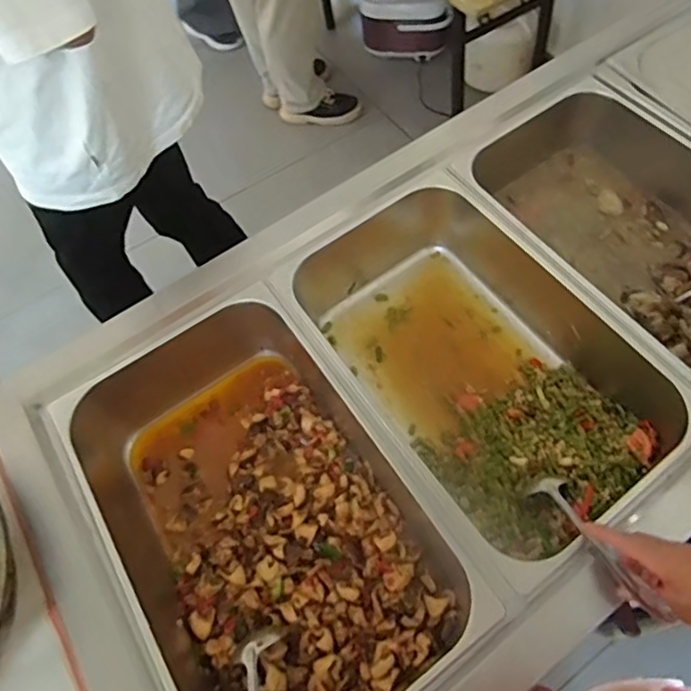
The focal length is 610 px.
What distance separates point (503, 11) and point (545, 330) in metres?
1.201

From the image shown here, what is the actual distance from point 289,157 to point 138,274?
1359 millimetres

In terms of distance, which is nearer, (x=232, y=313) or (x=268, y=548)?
(x=268, y=548)

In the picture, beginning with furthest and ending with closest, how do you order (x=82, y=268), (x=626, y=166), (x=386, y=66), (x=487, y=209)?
1. (x=386, y=66)
2. (x=82, y=268)
3. (x=626, y=166)
4. (x=487, y=209)

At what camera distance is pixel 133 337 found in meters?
1.220

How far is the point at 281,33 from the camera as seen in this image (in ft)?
5.458

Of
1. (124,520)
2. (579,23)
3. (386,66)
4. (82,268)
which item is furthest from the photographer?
(386,66)

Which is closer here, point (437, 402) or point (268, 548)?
point (268, 548)

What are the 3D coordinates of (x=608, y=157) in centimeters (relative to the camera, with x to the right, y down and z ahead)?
(44.5, -31.8, 97.3)

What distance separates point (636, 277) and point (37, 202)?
0.946 metres

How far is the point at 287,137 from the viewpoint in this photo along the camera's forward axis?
2444mm

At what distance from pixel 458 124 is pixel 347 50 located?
850 mm

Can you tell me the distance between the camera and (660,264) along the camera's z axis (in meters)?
0.894

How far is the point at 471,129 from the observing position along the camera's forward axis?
65.27 inches

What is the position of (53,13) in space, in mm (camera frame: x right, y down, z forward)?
(-330, -376, 675)

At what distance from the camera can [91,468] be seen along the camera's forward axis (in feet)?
2.466

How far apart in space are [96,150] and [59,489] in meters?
0.488

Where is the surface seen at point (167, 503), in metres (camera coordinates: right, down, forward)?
(-0.234, 0.206, 0.846)

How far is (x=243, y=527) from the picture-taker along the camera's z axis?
2.653 feet

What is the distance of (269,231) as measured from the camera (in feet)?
4.782

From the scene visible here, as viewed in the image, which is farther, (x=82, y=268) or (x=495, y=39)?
(x=495, y=39)

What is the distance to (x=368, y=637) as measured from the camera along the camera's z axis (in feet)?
2.351

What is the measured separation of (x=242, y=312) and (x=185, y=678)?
44.3 centimetres
